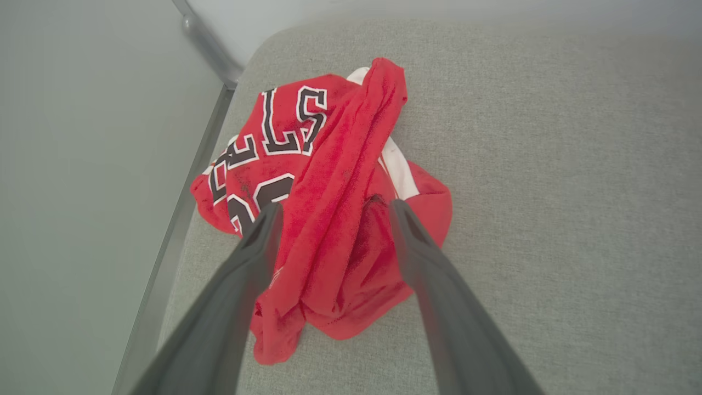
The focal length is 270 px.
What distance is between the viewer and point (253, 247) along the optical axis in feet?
0.263

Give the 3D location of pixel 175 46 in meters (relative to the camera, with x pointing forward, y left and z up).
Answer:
(0.506, 0.339, 0.277)

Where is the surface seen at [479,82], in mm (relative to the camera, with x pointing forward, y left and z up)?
(269, -130, 108)

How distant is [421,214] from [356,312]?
3.45 inches

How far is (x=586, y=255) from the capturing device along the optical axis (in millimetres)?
202

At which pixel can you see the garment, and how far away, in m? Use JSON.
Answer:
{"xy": [284, 131], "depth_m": 0.203}

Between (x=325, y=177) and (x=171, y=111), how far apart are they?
491mm

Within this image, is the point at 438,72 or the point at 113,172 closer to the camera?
the point at 438,72

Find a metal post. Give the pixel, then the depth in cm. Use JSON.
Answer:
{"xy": [209, 50], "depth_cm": 59.4}

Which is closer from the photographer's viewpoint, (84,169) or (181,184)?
(84,169)

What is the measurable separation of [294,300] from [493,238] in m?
0.160

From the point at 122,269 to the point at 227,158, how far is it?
405 mm

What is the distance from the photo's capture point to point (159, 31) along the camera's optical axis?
467mm

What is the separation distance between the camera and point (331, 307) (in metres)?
0.176

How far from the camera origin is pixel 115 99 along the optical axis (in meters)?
0.407

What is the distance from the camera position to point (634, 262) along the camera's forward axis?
0.196 meters

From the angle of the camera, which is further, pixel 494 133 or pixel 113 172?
pixel 113 172

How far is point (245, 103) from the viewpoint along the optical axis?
0.311 meters

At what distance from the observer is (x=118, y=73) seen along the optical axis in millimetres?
407
